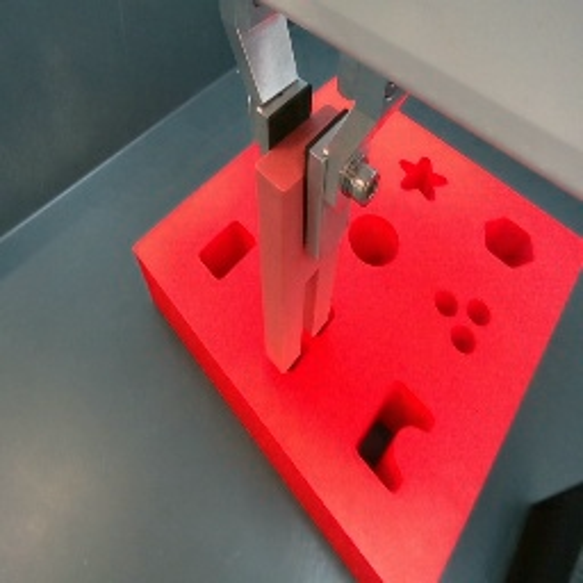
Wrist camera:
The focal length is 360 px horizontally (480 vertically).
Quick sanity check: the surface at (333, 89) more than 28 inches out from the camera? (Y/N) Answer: N.
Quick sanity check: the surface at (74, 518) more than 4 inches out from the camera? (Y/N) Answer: Y.
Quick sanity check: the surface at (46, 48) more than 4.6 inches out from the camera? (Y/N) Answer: Y.
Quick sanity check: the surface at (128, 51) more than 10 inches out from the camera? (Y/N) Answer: Y.
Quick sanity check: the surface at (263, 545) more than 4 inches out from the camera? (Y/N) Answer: Y.
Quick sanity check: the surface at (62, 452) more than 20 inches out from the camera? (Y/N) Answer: N.
